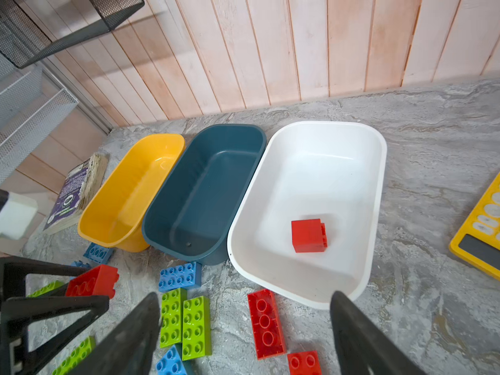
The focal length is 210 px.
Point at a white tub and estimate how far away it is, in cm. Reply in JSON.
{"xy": [317, 177], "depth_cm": 35.0}
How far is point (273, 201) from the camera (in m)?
0.351
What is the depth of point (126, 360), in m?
0.067
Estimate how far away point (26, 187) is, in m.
0.610
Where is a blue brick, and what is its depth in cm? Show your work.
Pixel: (182, 276)
Opposite edges: (159, 279), (201, 274)
Apparent span = sqrt((201 - 159)^2 + (279 - 274)^2) = 42 px
Physical span: about 6.8 cm
Depth = focal length * physical span / apparent span = 210 * 6.8 / 42 = 34.0 cm
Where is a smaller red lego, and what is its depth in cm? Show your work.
Pixel: (309, 238)
Opposite edges: (292, 237), (325, 234)
Apparent span = sqrt((325 - 292)^2 + (237 - 234)^2) = 33 px
Physical span: about 4.2 cm
Depth = focal length * physical span / apparent span = 210 * 4.2 / 33 = 26.7 cm
